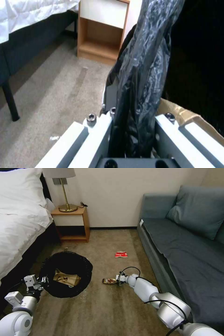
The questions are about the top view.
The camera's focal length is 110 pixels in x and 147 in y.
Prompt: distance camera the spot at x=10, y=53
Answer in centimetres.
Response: approx. 41 cm

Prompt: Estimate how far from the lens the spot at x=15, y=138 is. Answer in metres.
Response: approx. 0.47 m

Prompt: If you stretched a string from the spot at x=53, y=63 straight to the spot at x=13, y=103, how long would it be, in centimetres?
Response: approx. 45 cm

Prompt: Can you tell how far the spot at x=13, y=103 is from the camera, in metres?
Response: approx. 0.50 m

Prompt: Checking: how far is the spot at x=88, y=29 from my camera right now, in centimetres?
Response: approx. 124 cm

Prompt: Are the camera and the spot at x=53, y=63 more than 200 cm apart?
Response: no

